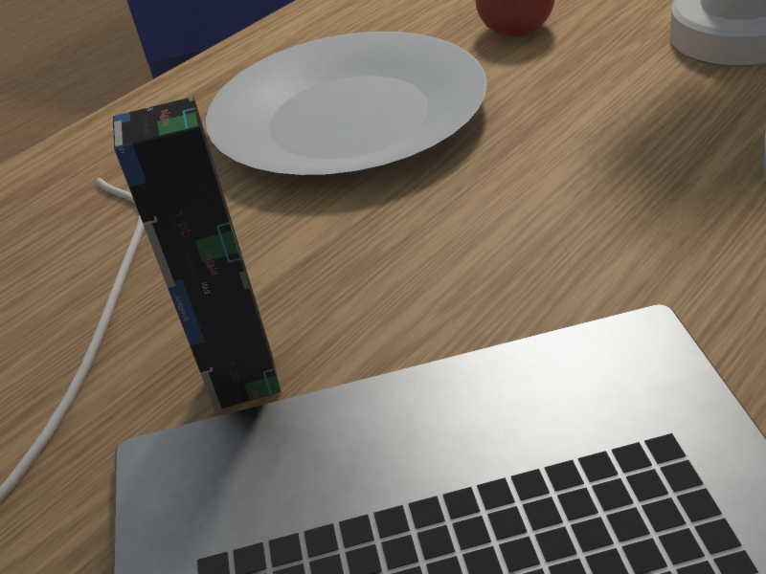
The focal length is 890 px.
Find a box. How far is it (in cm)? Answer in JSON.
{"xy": [196, 248], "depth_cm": 48.2}
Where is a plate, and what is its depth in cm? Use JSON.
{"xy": [346, 102], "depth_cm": 83.2}
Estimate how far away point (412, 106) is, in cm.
81.0
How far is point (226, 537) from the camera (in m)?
0.473
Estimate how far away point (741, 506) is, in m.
0.446
